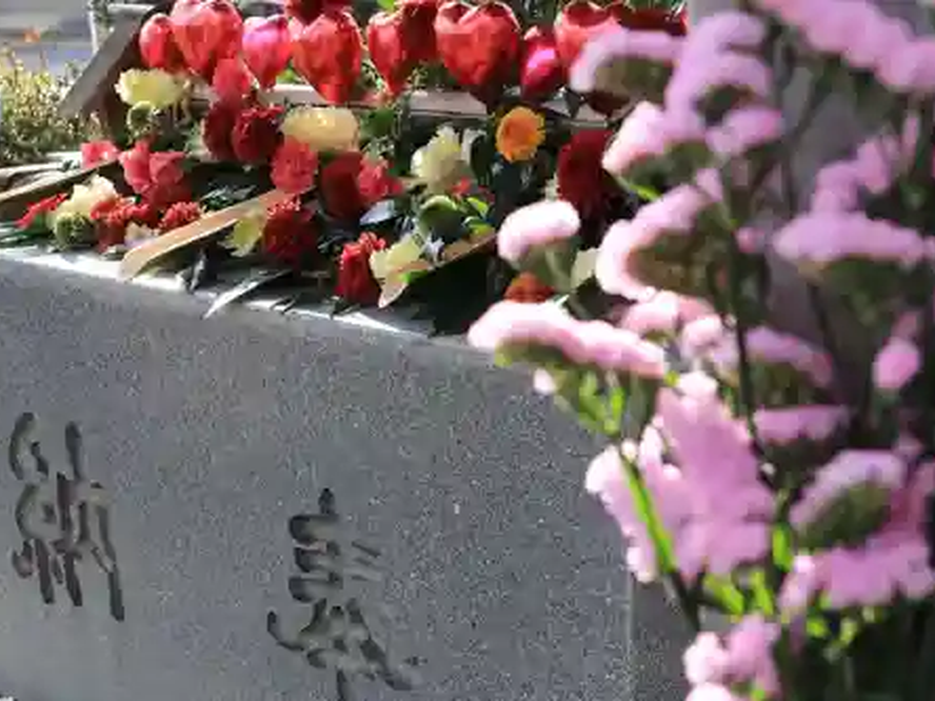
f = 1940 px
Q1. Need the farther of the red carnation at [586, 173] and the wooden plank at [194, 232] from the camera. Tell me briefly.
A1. Farther: the wooden plank

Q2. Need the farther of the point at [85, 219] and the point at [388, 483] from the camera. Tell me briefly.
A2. Farther: the point at [85, 219]

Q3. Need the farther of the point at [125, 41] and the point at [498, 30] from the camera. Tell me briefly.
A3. Farther: the point at [125, 41]

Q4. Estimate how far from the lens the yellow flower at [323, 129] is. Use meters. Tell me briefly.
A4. About 1.7 meters.

